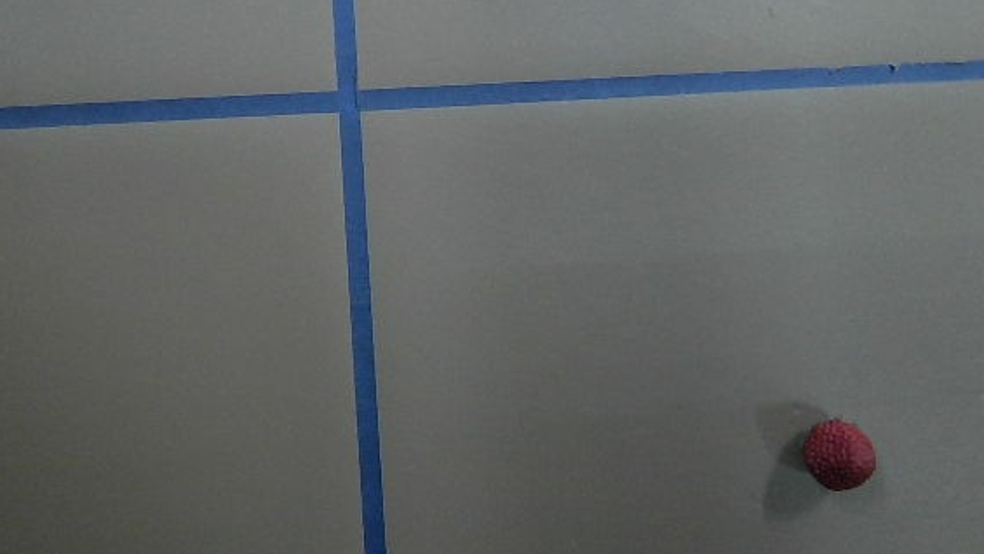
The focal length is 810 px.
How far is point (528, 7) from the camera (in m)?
0.38
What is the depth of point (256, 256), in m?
0.37
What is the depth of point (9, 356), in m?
0.36
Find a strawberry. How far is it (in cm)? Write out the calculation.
Location: (838, 455)
Edge pixels: (815, 478), (861, 432)
Apparent size = √((861 - 815)² + (478 - 432)²) = 65 px
Real size ≈ 2.9 cm
Distance = focal length · real size / apparent size = 810 · 2.9 / 65 = 36.1 cm
